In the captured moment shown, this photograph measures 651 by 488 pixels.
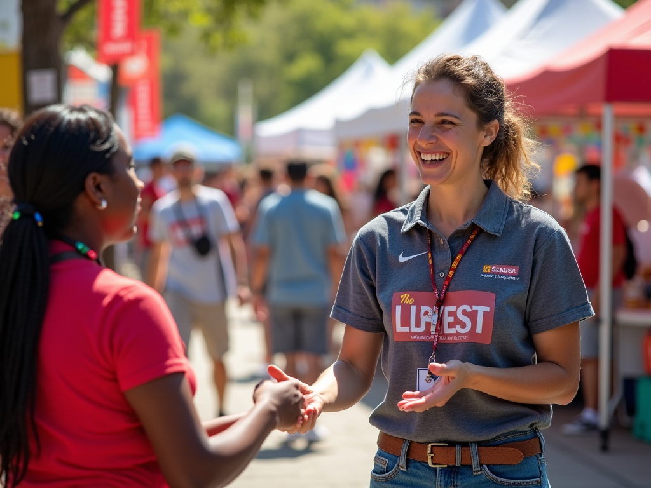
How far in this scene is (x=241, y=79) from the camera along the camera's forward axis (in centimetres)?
7444

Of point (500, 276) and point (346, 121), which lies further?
point (346, 121)

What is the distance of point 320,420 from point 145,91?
10396mm

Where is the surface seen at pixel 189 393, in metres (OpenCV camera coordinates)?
(-0.30, 0.33, 1.83)

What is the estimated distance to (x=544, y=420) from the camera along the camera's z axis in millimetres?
2369

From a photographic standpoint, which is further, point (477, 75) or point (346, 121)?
point (346, 121)

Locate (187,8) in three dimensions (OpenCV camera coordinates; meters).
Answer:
(-2.54, -4.32, 15.27)

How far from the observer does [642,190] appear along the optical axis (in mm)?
7754

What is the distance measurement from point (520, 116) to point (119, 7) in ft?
26.9

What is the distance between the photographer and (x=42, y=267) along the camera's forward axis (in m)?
1.81

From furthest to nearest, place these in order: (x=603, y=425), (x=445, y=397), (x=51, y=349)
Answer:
1. (x=603, y=425)
2. (x=445, y=397)
3. (x=51, y=349)

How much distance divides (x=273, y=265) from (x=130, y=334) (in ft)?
17.1

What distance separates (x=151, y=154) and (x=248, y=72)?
52058 mm

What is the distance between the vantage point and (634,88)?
5742mm

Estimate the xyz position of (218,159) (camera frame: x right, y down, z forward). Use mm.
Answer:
(-3164, -2507, 24578)

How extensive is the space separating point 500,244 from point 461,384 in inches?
17.7

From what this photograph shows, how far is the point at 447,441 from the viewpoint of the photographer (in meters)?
2.32

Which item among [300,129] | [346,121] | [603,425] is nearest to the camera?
[603,425]

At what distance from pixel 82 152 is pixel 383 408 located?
45.5 inches

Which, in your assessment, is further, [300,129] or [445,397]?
[300,129]

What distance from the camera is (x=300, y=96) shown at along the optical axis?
60188mm

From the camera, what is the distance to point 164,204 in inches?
276

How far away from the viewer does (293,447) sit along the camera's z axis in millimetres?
6309
